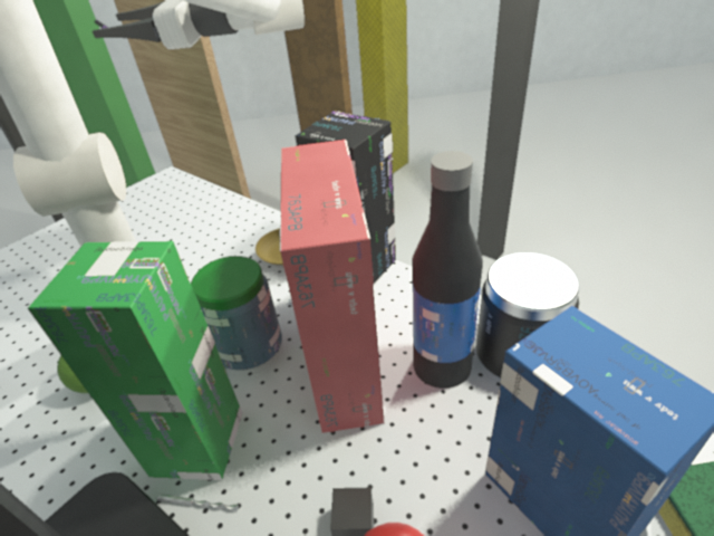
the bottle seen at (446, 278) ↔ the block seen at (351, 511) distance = 19.1 cm
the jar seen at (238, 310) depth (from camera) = 45.4 cm
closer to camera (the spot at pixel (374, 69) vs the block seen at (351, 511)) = the block seen at (351, 511)
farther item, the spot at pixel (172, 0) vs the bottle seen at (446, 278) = the spot at pixel (172, 0)
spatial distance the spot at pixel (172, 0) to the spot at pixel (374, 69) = 166.3 cm
